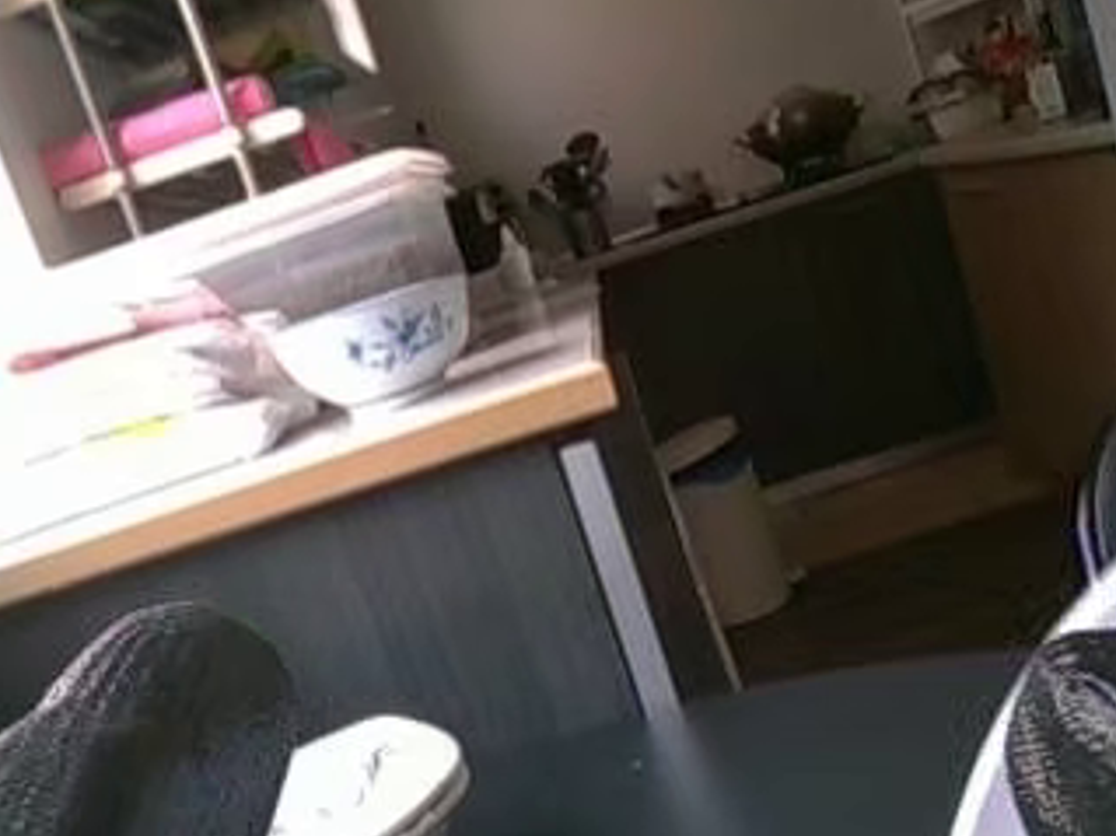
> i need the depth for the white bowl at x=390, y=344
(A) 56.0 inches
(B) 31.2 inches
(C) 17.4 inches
B
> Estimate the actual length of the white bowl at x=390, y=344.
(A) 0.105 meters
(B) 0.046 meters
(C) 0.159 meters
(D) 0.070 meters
A
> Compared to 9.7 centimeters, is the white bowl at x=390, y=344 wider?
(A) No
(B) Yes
A
